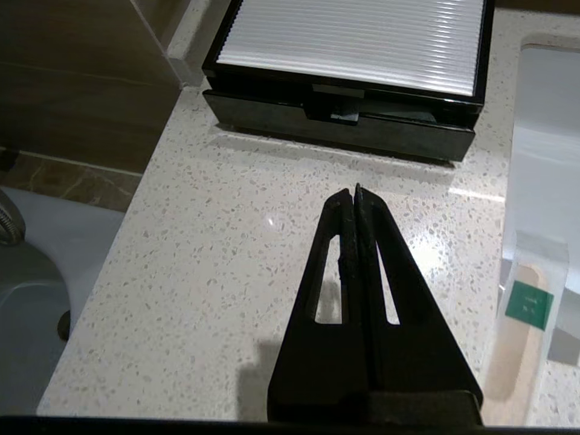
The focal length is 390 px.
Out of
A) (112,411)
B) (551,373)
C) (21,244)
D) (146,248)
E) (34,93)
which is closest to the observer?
(551,373)

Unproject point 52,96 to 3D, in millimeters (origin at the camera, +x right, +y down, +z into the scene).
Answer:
(-295, -150, 514)

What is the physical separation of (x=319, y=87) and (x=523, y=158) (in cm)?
30.4

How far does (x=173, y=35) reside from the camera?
1.212 feet

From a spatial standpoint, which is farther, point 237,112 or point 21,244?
point 21,244

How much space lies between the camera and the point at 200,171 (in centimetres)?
36.3

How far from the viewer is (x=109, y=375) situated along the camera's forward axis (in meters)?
0.309

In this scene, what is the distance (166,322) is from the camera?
12.45 inches

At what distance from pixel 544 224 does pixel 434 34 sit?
27.3 cm

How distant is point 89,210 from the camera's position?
2.129ft

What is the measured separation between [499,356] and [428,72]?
0.690 ft

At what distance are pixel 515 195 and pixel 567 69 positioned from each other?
0.141 m

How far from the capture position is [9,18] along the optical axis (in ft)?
1.260

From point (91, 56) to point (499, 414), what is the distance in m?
0.467

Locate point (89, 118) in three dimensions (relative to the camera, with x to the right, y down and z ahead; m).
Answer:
(-0.264, -0.131, 0.543)

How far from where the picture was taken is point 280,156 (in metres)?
0.355

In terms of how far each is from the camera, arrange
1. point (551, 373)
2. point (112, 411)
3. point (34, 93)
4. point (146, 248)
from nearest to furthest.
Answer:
point (551, 373), point (112, 411), point (146, 248), point (34, 93)

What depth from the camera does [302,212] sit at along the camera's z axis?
1.086 ft

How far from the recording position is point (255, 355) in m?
0.294

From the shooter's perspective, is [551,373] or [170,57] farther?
[170,57]

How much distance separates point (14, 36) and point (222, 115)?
0.239 m

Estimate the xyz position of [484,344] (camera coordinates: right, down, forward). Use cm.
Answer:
(13.9, 9.1, 26.9)
